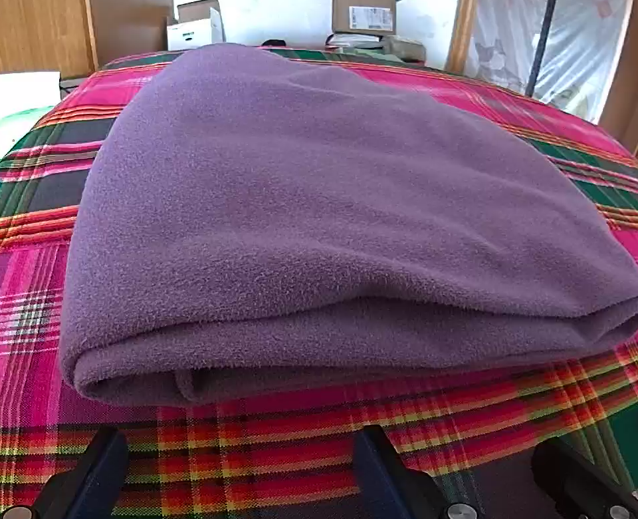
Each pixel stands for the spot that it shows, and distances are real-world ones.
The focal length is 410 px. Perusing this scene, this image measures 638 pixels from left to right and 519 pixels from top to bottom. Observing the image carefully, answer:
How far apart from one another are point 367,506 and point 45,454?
95 mm

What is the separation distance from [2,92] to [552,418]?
74.0cm

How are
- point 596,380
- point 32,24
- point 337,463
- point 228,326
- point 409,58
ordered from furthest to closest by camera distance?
point 409,58
point 32,24
point 596,380
point 337,463
point 228,326

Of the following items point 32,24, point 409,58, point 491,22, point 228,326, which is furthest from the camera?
point 491,22

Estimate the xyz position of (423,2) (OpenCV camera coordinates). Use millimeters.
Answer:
(377, -853, 1144)

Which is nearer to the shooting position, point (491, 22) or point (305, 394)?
point (305, 394)

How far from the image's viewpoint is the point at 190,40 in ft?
3.924

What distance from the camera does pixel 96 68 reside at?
0.886m

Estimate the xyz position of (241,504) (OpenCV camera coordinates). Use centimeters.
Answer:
(-1.9, 6.7, 9.7)

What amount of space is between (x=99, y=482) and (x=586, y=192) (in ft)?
1.281

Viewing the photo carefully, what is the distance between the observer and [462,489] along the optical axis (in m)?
0.107

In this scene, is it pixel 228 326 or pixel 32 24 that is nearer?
pixel 228 326

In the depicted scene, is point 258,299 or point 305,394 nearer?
point 258,299

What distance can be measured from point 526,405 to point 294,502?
92 mm

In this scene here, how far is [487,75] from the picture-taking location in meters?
1.492

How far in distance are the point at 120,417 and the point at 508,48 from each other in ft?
5.937

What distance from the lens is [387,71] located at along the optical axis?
1.517ft

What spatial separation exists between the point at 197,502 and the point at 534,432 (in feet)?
0.382

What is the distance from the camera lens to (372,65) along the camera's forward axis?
1.554 feet

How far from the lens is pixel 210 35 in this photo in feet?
3.913

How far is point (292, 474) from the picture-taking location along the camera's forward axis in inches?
4.19

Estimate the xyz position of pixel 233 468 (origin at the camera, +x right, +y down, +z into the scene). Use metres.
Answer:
(-0.023, 0.059, 0.105)

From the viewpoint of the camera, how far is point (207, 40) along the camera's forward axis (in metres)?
1.199
